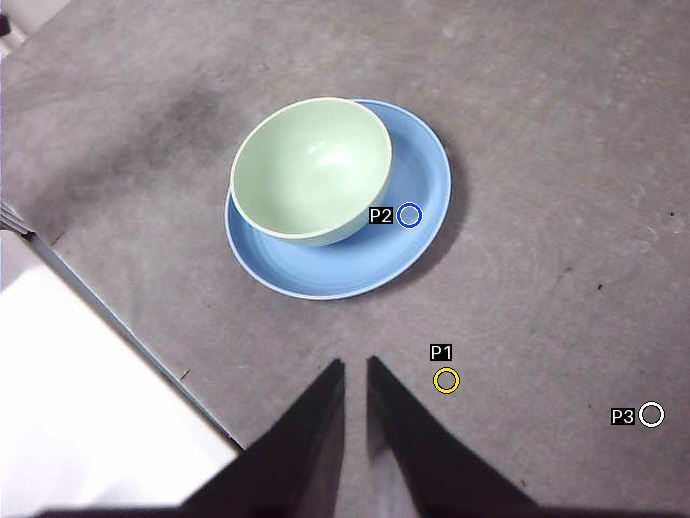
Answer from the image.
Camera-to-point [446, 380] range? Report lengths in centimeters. 35.1
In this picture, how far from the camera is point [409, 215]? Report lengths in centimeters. 41.1
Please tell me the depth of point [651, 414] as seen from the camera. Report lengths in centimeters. 31.6
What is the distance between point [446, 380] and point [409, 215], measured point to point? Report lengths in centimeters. 14.0
